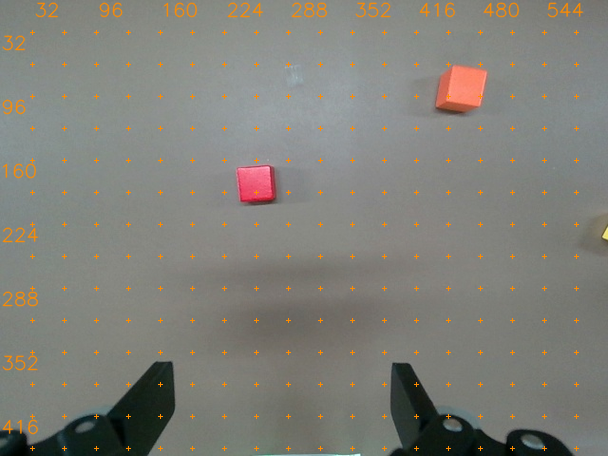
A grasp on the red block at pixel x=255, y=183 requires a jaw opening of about 5.4 centimeters.
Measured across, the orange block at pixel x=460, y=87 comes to 6.4 centimeters.
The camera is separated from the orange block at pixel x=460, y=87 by 51.0 centimeters.
